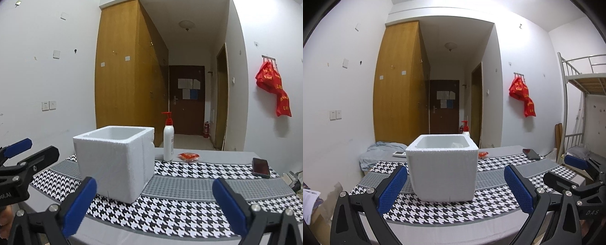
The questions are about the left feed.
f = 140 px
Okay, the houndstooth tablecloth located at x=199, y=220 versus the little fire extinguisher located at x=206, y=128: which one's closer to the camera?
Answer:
The houndstooth tablecloth is closer to the camera.
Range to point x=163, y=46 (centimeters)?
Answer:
Estimated at 311.5 centimeters.
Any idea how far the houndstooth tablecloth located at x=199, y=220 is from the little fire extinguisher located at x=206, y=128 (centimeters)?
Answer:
The distance is about 376.0 centimeters.
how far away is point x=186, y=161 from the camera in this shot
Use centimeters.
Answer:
54.0 centimeters or so.
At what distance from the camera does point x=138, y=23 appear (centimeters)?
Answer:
About 154.5 centimeters from the camera.
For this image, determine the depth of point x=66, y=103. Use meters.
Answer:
Roughly 1.284 meters from the viewpoint.
